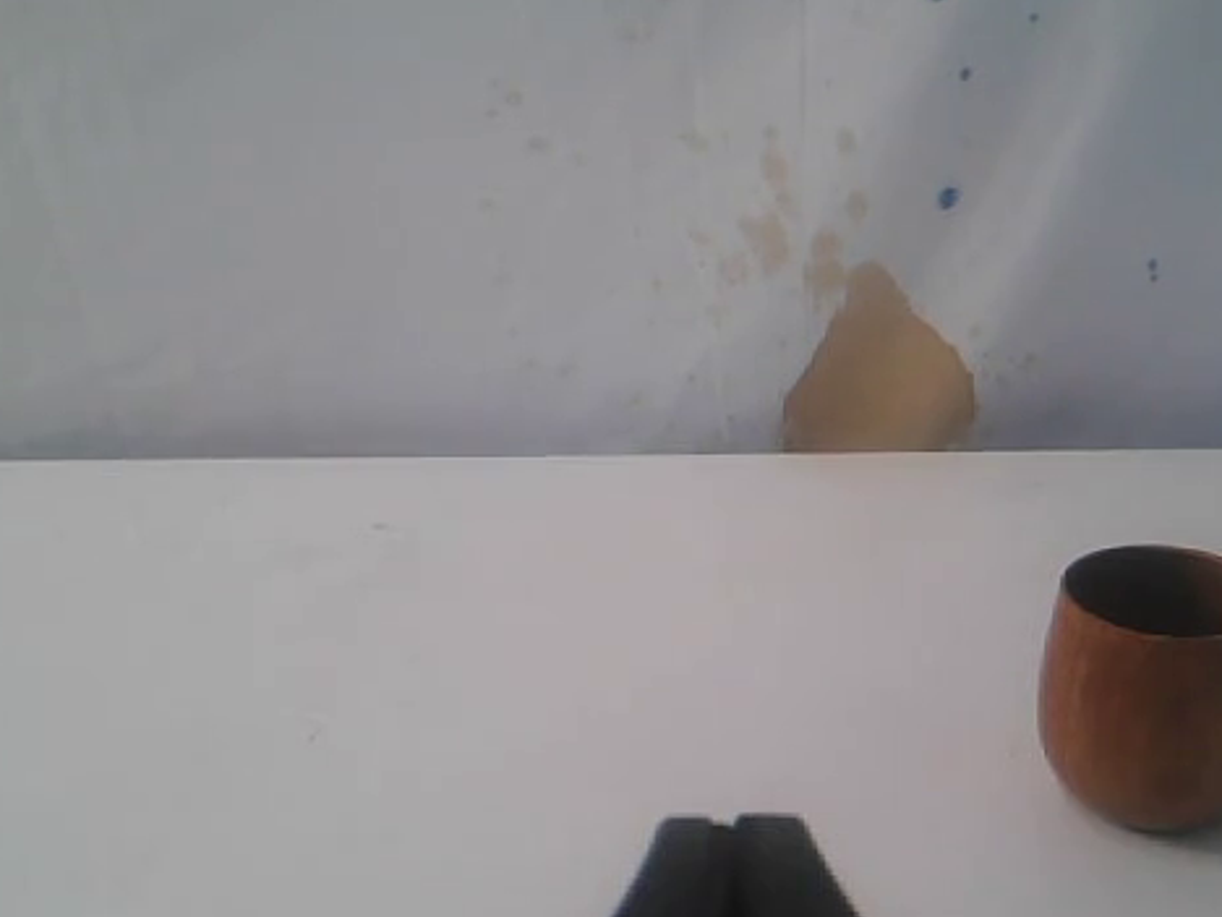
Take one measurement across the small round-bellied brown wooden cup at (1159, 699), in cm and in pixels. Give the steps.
Actual size ≈ 9.1 cm
Endpoints: (1159, 547), (1159, 829)
Size in the image = 829 - 547 = 282 px
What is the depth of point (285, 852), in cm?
43.0
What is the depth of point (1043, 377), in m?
0.693
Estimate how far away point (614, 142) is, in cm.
63.7
